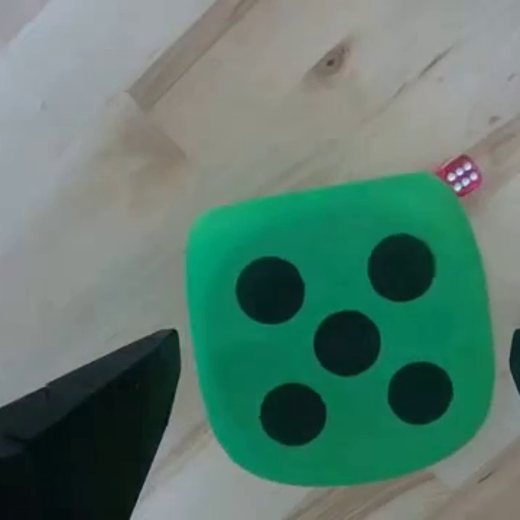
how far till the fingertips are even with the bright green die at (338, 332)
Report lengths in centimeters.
0.7 centimeters
